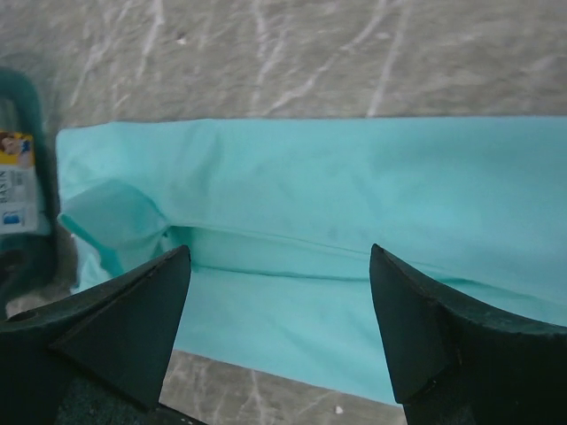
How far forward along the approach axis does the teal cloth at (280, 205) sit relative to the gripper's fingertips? 123 millimeters from the fingertips.
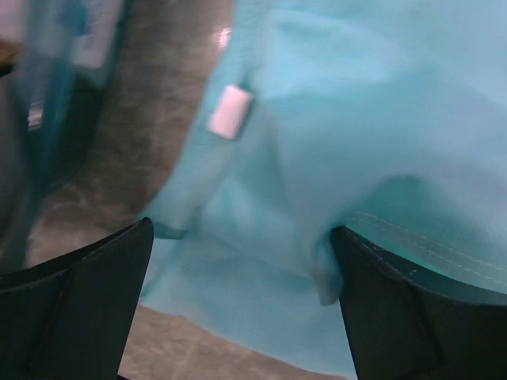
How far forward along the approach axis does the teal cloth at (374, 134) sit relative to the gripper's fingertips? 33 millimeters from the fingertips.
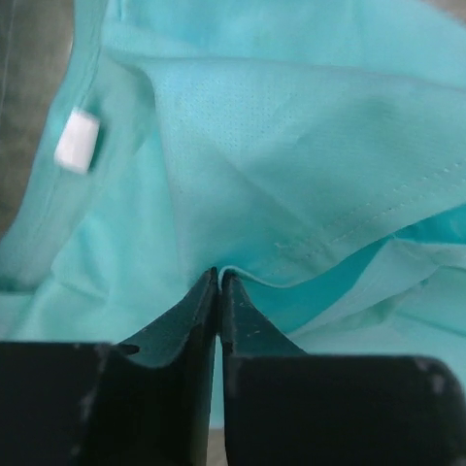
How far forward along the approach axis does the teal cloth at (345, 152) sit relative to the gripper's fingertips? 58 millimeters from the fingertips.
